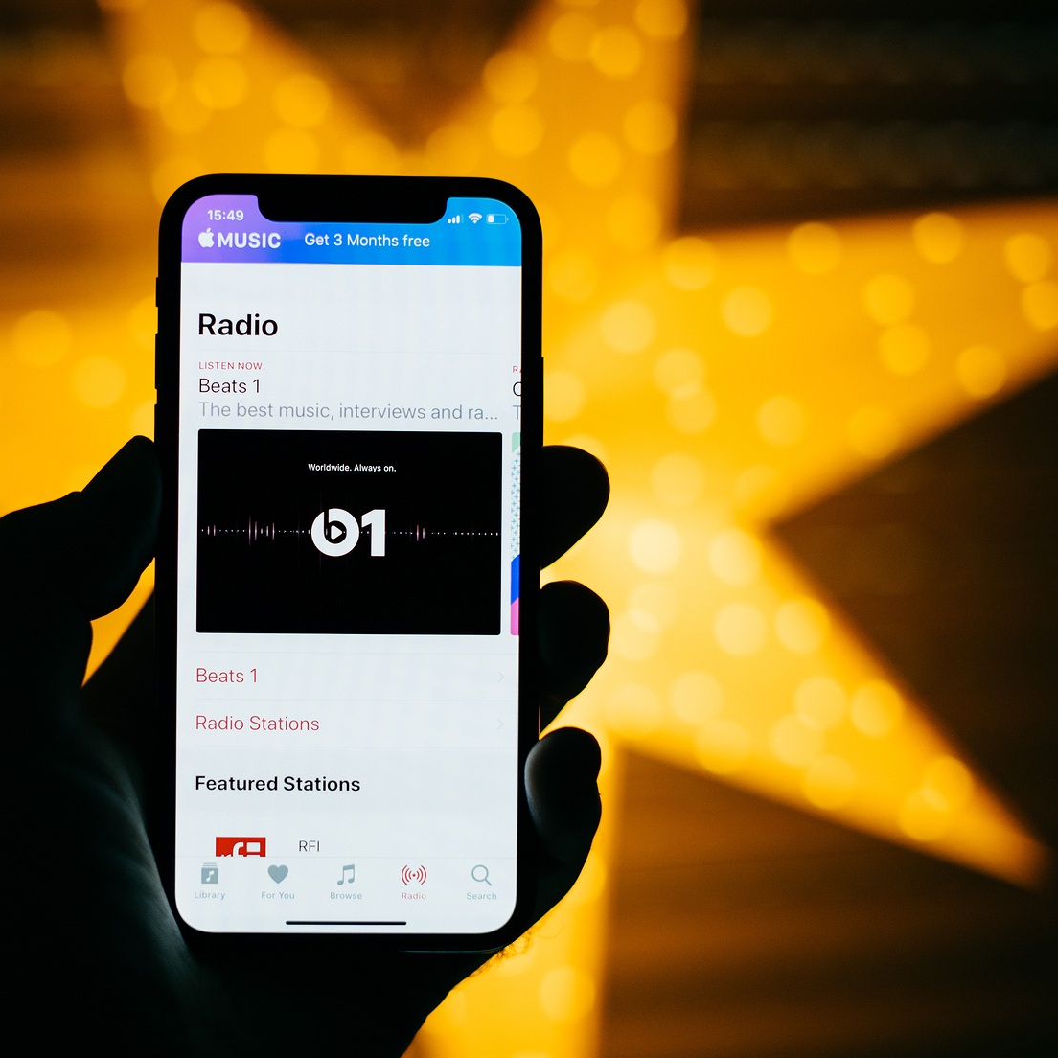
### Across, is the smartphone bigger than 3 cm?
yes

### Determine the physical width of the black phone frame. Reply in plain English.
Maybe 6.8 cm.

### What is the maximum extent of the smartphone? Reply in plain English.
About 14.1 cm, I think.

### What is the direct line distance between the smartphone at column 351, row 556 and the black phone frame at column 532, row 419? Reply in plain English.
Just about 4.2 cm.

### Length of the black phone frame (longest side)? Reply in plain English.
Approximately 14.2 cm.

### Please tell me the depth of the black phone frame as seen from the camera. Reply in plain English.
I'd say 18.2 cm.

